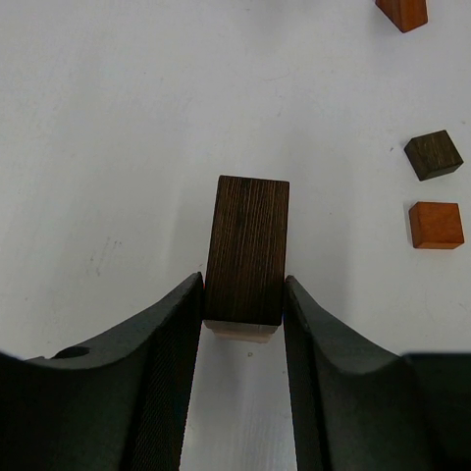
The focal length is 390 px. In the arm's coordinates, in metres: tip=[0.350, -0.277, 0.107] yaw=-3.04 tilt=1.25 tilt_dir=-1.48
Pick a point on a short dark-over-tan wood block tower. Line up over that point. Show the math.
Short dark-over-tan wood block tower: at (248, 237)
Spot straight below the gripper: (241, 283)
Offset right in the picture ~ 0.003 m
Offset up in the picture ~ 0.017 m
Picture right, in the arm's axes = (cos(yaw), sin(yaw)) = (cos(-3.04), sin(-3.04)) = (-0.995, -0.101)
Picture up, in the arm's axes = (-sin(yaw), cos(yaw)) = (0.101, -0.995)
Move = offset right * picture right + offset up * picture up = 0.003 * (-0.995, -0.101) + 0.017 * (0.101, -0.995) = (-0.001, -0.017) m
Target = tip + move = (0.350, -0.277) + (-0.001, -0.017) = (0.349, -0.294) m
Distance to move = sqrt((-0.001)**2 + (-0.017)**2) = 0.017 m
Lined up before the move (within 0.02 m)? 0.017 < 0.02, so yes
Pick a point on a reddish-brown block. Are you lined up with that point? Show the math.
Reddish-brown block: at (436, 221)
Spot straight below the gripper: (241, 283)
Offset right in the picture ~ 0.130 m
Offset up in the picture ~ 0.068 m
Picture right, in the arm's axes = (cos(yaw), sin(yaw)) = (cos(-3.04), sin(-3.04)) = (-0.995, -0.101)
Picture up, in the arm's axes = (-sin(yaw), cos(yaw)) = (0.101, -0.995)
Move = offset right * picture right + offset up * picture up = 0.130 * (-0.995, -0.101) + 0.068 * (0.101, -0.995) = (-0.122, -0.081) m
Target = tip + move = (0.350, -0.277) + (-0.122, -0.081) = (0.228, -0.358) m
Distance to move = sqrt((-0.122)**2 + (-0.081)**2) = 0.146 m
Lined up (within 0.02 m)? 0.146 >= 0.02, so no
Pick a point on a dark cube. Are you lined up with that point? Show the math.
Dark cube: at (433, 156)
Spot straight below the gripper: (241, 283)
Offset right in the picture ~ 0.135 m
Offset up in the picture ~ 0.119 m
Picture right, in the arm's axes = (cos(yaw), sin(yaw)) = (cos(-3.04), sin(-3.04)) = (-0.995, -0.101)
Picture up, in the arm's axes = (-sin(yaw), cos(yaw)) = (0.101, -0.995)
Move = offset right * picture right + offset up * picture up = 0.135 * (-0.995, -0.101) + 0.119 * (0.101, -0.995) = (-0.122, -0.132) m
Target = tip + move = (0.350, -0.277) + (-0.122, -0.132) = (0.228, -0.409) m
Distance to move = sqrt((-0.122)**2 + (-0.132)**2) = 0.180 m
Lined up (within 0.02 m)? 0.180 >= 0.02, so no
